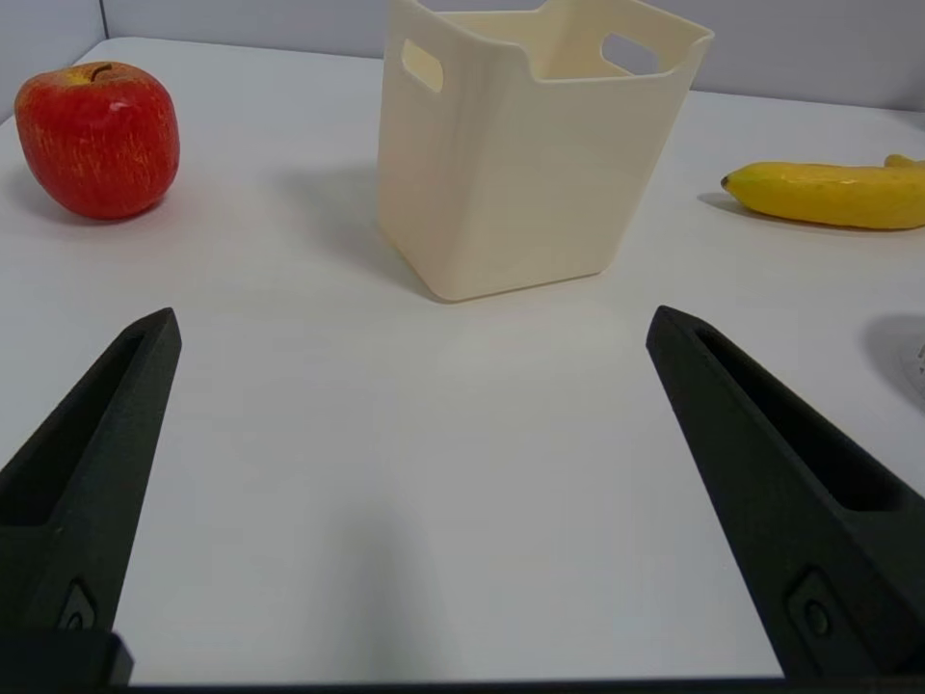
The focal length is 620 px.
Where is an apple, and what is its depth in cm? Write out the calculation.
Pixel: (93, 107)
Edge pixels: (84, 63), (115, 219)
Apparent span = sqrt((115 - 84)^2 + (219 - 63)^2) = 159 px
Real span ≈ 7.9 cm
Distance = focal length * real span / apparent span = 620 * 7.9 / 159 = 30.8 cm
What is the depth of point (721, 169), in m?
0.463
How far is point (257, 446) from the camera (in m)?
0.232
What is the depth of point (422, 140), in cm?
28.0
